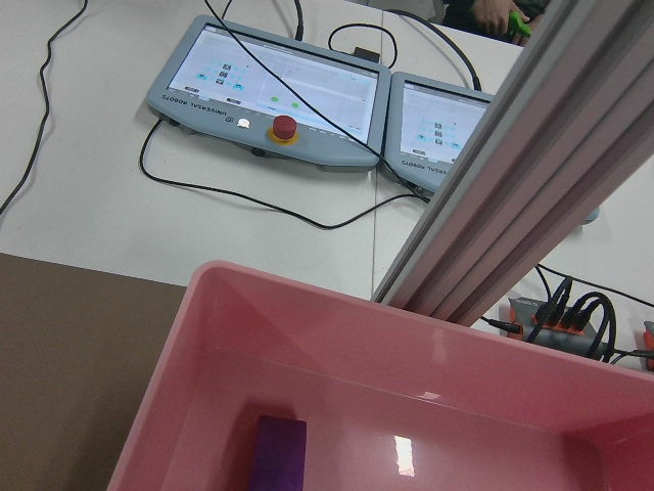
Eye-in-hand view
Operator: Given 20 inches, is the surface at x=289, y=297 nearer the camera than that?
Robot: yes
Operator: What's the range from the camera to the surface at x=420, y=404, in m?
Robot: Approximately 0.346 meters.
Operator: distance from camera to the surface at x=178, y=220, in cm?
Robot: Roughly 52.7 centimeters from the viewpoint.
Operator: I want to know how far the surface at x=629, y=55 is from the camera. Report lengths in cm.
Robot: I'd say 15.6 centimeters.
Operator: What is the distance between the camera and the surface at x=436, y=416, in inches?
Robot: The depth is 13.5 inches.
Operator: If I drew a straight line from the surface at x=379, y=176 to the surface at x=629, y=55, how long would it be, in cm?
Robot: approx 47.5 centimeters
